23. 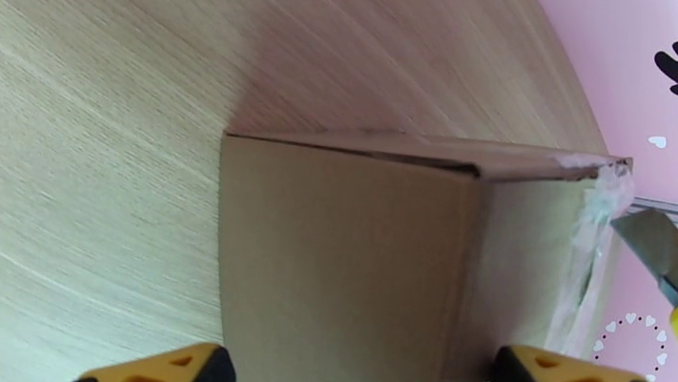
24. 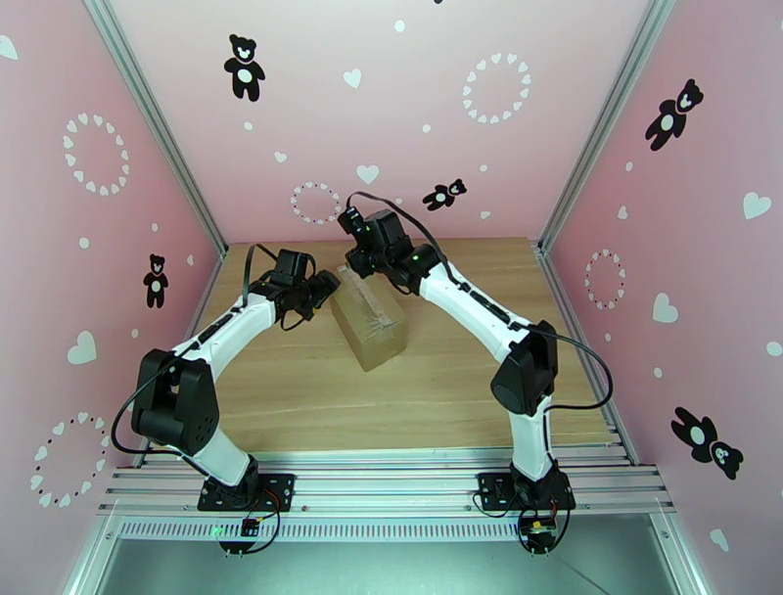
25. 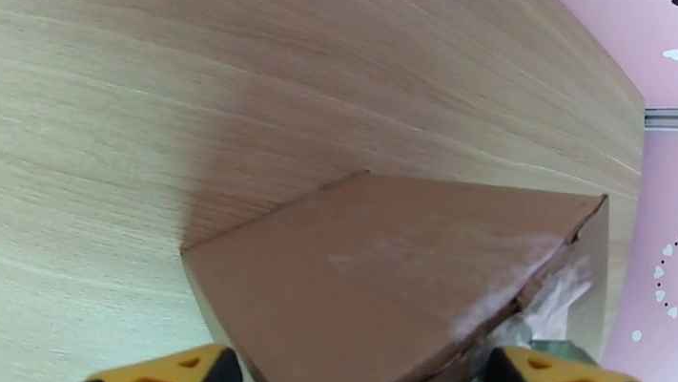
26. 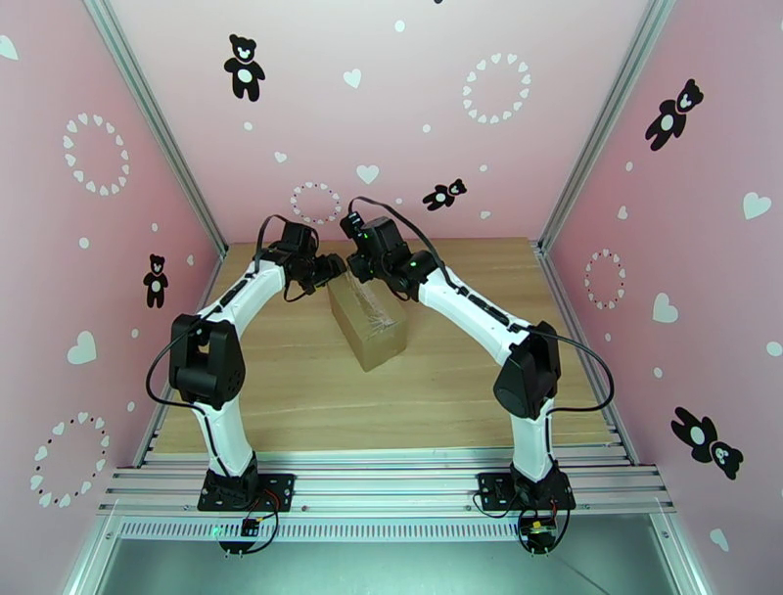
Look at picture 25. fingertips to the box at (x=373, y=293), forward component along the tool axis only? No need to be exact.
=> 1 inch.
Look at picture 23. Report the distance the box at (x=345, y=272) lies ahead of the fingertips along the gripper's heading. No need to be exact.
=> 1 inch.
